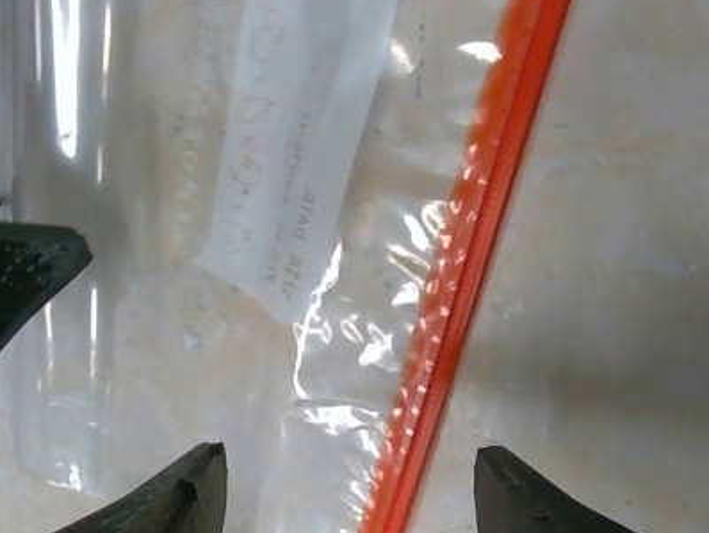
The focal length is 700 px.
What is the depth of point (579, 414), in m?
0.152
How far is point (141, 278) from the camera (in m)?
0.235
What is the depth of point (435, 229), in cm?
16.3
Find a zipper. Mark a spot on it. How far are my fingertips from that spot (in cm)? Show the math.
Where the fingertips would meet: pixel (351, 466), depth ~ 14.9 cm
Zipper: pixel (407, 435), depth ~ 18.2 cm
Ahead = object depth - fingertip depth = 18.2 - 14.9 = 3.3 cm
Right of the fingertips ~ 1.4 cm
Down from the fingertips ~ -0.3 cm
Distance = sqrt(ahead**2 + right**2 + down**2) = sqrt(3.3**2 + 1.4**2 + (-0.3)**2) = 3.6 cm
